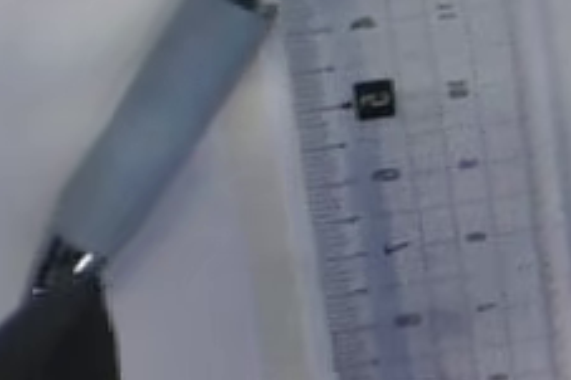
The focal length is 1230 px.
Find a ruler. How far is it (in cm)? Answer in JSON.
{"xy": [416, 21], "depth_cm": 15.8}
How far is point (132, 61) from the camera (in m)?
0.166
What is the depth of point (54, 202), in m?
0.169
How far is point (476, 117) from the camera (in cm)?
16.2
